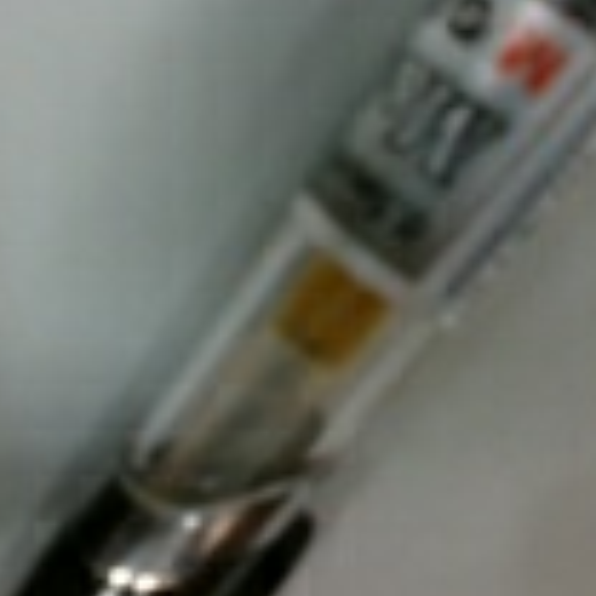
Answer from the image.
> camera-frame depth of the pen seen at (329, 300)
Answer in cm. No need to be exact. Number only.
5
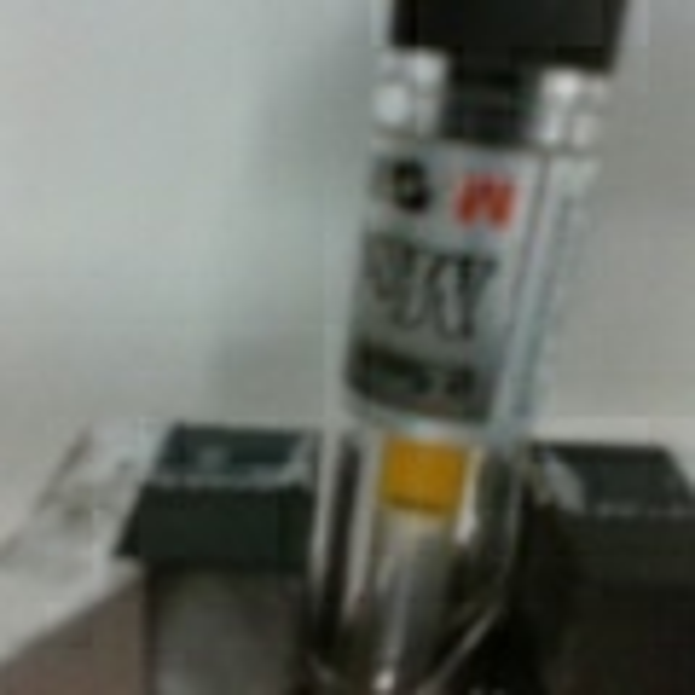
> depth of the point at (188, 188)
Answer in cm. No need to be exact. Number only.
8
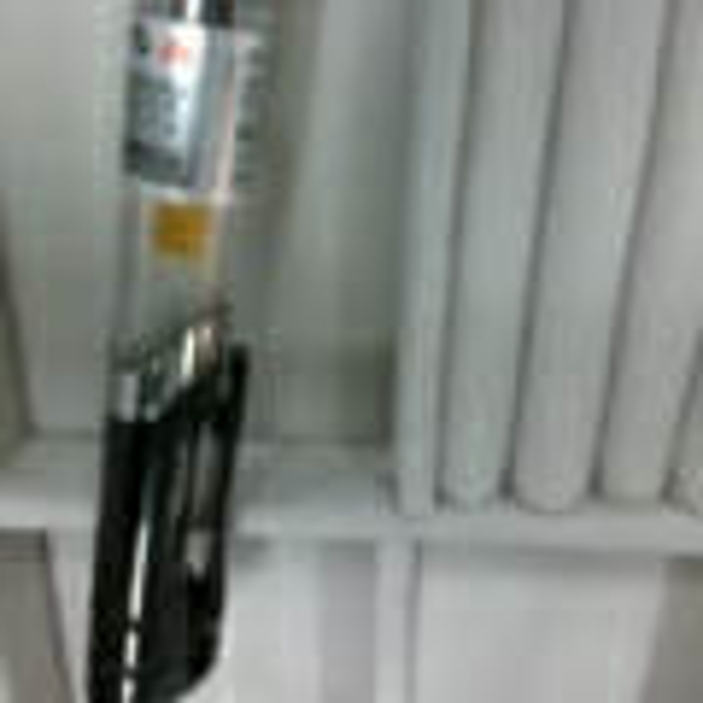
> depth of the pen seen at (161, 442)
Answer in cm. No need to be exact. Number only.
10
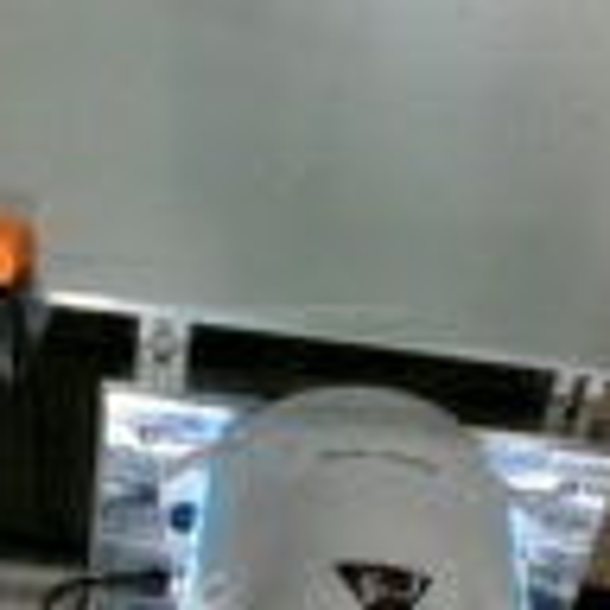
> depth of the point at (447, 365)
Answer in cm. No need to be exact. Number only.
47
